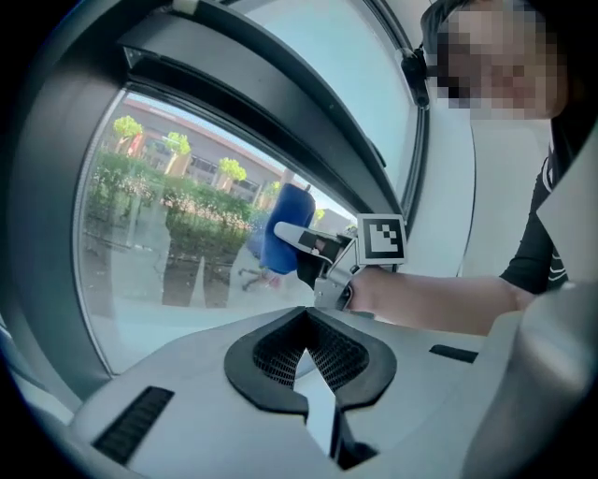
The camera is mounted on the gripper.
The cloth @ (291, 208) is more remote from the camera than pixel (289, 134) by 6 centimetres.
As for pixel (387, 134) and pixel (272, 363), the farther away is pixel (387, 134).
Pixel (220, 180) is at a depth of 21 centimetres.
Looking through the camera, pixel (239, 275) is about 29 centimetres away.
